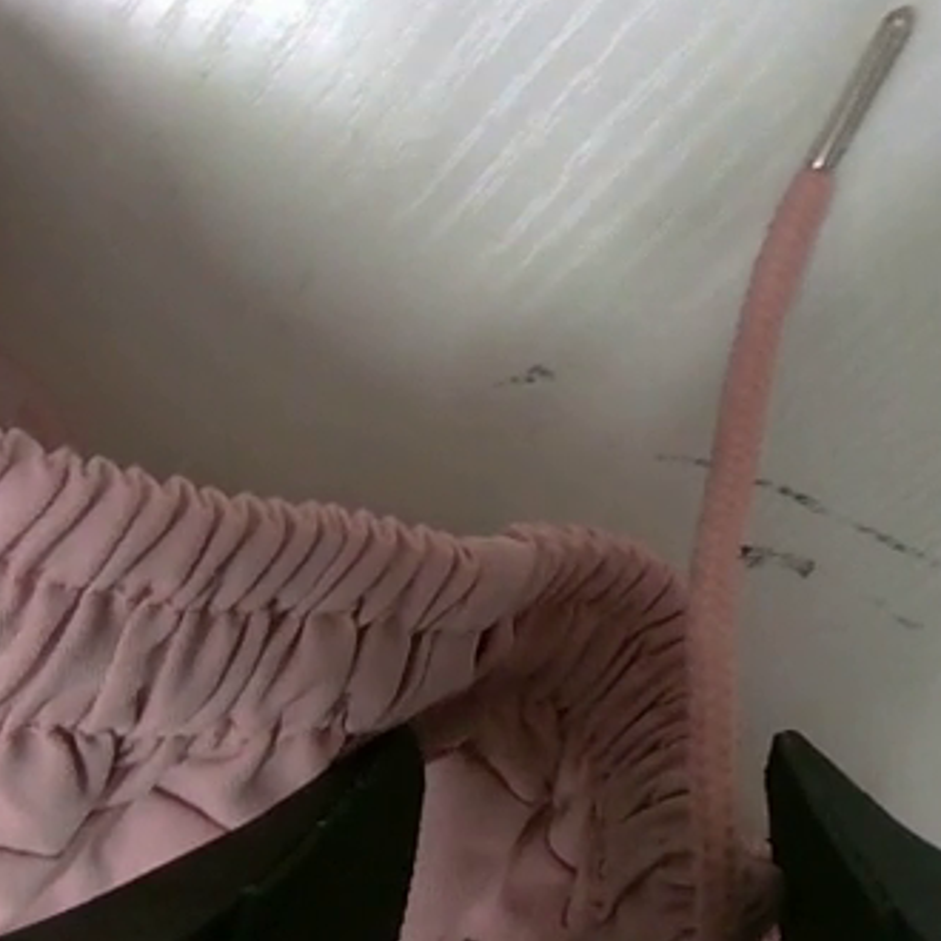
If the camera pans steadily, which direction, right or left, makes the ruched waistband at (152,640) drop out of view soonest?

Right.

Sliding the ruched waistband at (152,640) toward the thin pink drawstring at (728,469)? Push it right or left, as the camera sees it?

Right.

